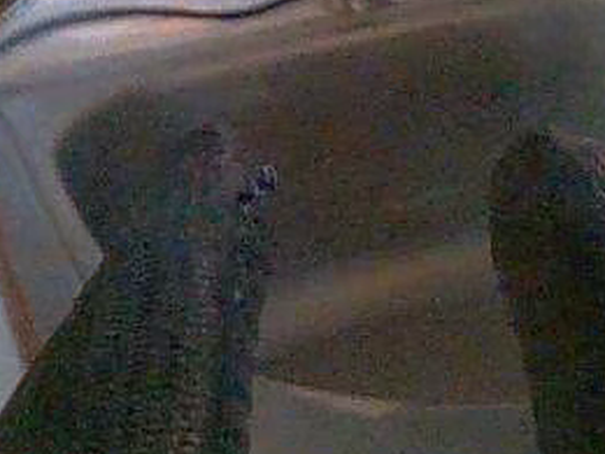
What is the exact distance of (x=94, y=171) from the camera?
0.44m

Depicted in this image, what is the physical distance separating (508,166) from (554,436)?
0.094ft

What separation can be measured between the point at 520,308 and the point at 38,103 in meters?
0.41

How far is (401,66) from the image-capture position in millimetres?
565

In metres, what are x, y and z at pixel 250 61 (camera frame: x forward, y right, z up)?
(0.520, -0.029, 0.092)

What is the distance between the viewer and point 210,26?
56.8 centimetres

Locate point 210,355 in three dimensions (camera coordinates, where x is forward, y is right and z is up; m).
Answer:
(0.070, -0.007, -0.009)

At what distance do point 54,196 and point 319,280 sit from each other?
244 mm

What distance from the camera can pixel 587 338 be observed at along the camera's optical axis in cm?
7.7

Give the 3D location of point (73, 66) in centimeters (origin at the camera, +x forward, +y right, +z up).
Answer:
(50.3, -12.4, 8.7)

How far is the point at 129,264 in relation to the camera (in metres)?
0.08

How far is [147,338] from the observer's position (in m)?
0.07

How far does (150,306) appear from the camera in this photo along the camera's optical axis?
0.07 metres

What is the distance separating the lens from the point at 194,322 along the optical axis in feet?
0.23

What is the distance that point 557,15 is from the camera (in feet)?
1.96
